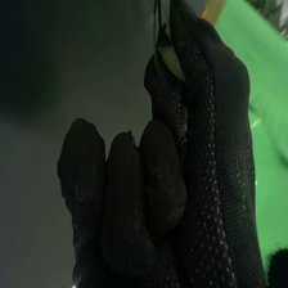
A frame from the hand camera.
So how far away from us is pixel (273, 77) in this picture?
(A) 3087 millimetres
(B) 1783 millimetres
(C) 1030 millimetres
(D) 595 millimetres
(C) 1030 millimetres

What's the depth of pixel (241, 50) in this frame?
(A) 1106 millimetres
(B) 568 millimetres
(A) 1106 millimetres

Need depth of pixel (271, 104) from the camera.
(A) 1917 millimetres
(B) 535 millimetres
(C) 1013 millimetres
(C) 1013 millimetres

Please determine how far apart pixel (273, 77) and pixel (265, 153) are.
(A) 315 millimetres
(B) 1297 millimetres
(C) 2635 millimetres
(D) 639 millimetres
(A) 315 millimetres

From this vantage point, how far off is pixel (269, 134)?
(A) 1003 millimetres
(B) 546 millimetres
(A) 1003 millimetres

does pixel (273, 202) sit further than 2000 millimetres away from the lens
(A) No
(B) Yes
(A) No

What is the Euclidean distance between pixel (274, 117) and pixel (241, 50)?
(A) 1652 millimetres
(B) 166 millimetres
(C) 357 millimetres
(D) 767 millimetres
(C) 357 millimetres

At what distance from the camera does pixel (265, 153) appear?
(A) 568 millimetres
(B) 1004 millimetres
(B) 1004 millimetres

